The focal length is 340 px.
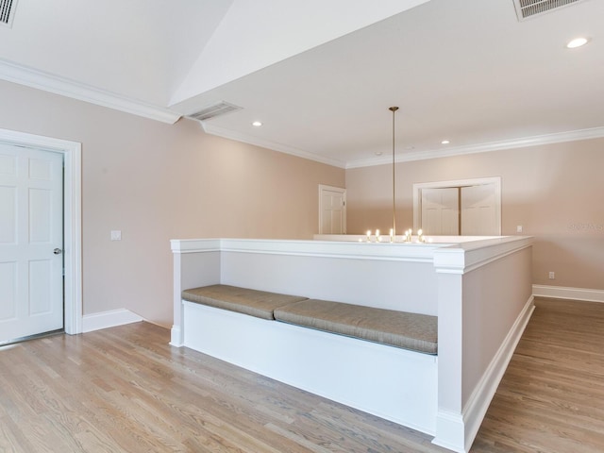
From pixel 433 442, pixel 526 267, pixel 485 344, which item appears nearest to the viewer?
pixel 433 442

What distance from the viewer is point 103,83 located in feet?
12.3

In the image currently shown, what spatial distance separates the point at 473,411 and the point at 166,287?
3858 millimetres

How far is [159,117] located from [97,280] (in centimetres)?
219

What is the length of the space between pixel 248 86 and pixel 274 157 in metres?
2.64

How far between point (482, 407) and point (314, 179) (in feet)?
18.4

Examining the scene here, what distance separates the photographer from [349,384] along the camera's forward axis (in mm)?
2240

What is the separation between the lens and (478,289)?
211 cm

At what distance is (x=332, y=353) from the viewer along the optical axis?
2320mm

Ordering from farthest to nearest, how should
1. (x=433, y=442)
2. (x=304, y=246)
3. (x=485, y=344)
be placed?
1. (x=304, y=246)
2. (x=485, y=344)
3. (x=433, y=442)

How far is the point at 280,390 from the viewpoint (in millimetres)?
2441

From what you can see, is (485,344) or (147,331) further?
(147,331)

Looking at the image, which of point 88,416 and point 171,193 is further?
point 171,193

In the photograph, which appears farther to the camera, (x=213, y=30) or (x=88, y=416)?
(x=213, y=30)

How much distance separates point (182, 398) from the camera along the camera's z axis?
229 cm

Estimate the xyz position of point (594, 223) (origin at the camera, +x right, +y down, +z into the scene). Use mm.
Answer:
(4606, -52, 5340)

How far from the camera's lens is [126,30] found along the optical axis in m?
3.38

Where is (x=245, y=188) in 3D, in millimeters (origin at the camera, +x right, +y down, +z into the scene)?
(-955, -650, 5758)

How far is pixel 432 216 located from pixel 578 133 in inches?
103

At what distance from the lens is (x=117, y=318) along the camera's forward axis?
4.01m

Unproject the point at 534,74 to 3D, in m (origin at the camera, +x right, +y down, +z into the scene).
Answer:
(2.30, -1.51, 3.35)

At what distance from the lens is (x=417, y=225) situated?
7000 millimetres

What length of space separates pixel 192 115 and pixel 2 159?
214cm
